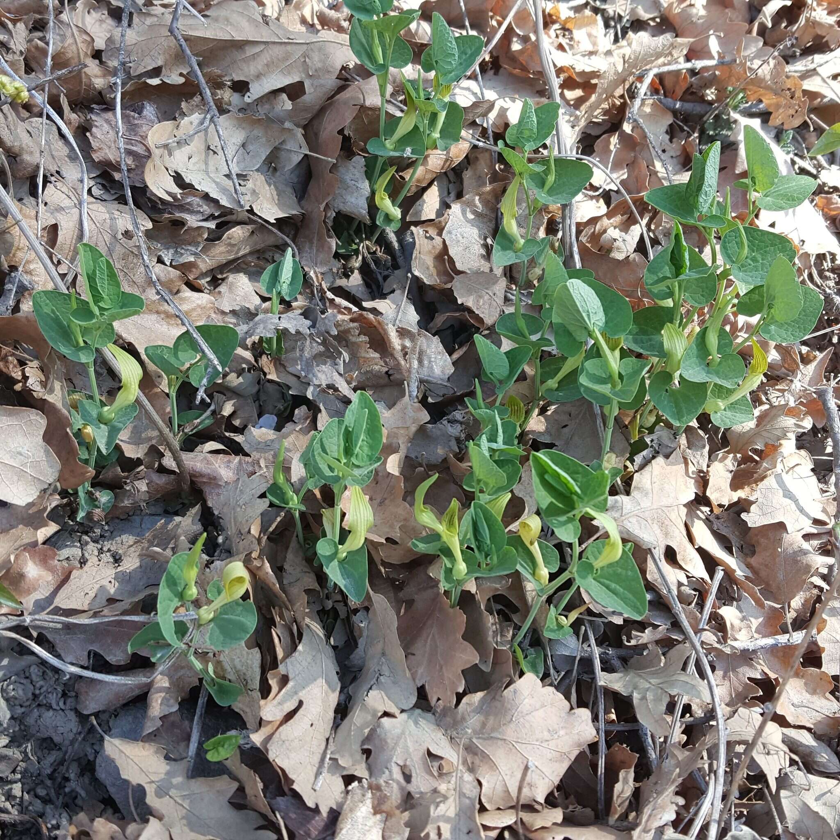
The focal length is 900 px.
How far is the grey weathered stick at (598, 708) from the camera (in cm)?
50.9
